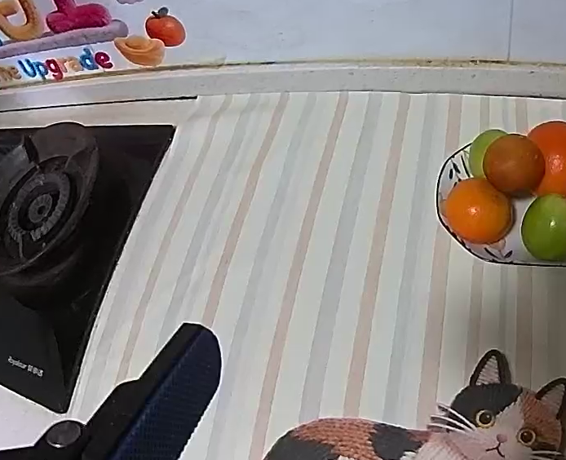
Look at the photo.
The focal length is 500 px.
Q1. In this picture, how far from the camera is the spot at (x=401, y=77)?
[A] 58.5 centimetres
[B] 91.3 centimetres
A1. A

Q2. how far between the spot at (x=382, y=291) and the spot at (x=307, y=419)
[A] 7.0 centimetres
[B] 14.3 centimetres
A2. B

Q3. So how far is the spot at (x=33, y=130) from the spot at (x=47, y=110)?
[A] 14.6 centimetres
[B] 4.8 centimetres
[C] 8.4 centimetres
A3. B

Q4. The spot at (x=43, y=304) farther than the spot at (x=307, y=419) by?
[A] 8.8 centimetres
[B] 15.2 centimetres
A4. B

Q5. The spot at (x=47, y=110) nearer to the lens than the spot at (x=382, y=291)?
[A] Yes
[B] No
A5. B

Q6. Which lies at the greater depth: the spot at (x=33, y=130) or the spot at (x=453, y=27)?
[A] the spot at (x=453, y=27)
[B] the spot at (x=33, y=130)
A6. B

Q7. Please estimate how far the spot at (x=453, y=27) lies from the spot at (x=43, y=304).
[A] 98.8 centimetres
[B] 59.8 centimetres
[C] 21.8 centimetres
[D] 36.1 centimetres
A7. B

